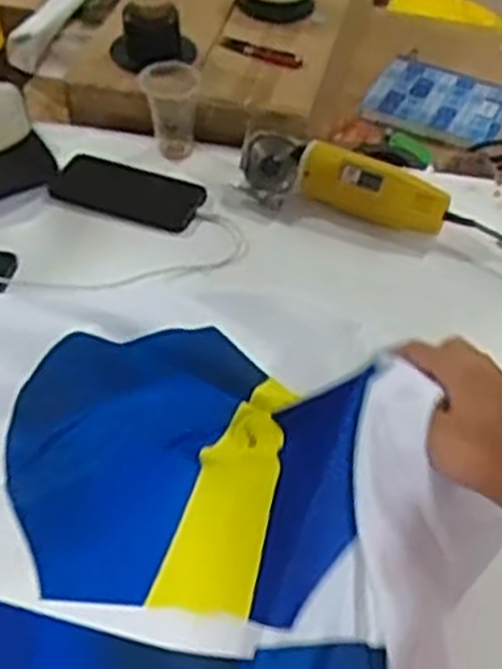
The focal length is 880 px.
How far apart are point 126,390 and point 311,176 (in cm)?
33.6

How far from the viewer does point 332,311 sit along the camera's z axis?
89.4 cm

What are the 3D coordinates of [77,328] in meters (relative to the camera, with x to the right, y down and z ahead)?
(-0.164, -0.004, 0.869)

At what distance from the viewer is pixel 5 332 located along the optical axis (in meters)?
0.868

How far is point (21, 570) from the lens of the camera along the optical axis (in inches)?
27.48

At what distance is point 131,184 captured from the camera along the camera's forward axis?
42.85 inches

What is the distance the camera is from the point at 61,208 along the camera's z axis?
1.001 meters

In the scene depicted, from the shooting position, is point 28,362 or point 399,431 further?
point 28,362

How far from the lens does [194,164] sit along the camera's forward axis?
1110 mm

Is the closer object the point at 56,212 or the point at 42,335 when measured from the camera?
the point at 42,335

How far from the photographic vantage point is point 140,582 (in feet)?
2.279

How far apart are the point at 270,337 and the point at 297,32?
528mm

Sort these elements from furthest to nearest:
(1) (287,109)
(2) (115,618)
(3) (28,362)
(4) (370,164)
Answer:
(1) (287,109) > (4) (370,164) > (3) (28,362) > (2) (115,618)

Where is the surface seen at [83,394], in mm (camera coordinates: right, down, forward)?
(-152, 56, 826)

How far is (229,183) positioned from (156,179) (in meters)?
0.096

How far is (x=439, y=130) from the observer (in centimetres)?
129.2

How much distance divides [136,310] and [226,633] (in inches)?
14.31

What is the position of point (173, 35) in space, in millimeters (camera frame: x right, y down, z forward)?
(-94, -375, 1183)

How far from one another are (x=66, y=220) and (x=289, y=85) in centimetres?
33.5

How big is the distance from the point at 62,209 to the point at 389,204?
1.161ft

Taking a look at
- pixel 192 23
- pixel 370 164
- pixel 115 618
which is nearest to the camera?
pixel 115 618

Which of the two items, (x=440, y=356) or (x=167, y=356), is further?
(x=167, y=356)

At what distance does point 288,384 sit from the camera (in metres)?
0.840
